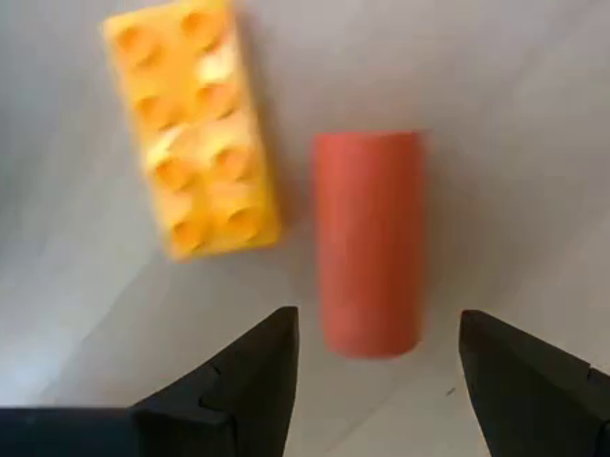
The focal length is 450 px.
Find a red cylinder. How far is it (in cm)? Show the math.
Position in the image: (368, 242)
Edge pixels: (368, 131), (372, 357)
Apparent span = √((372 − 368)² + (357 − 131)²) = 226 px
Actual span ≈ 6.0 cm
Depth = focal length × actual span ÷ apparent span = 450 × 6.0 ÷ 226 = 11.9 cm
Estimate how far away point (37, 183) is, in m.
0.144
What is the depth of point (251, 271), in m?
0.150
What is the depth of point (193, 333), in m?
0.158
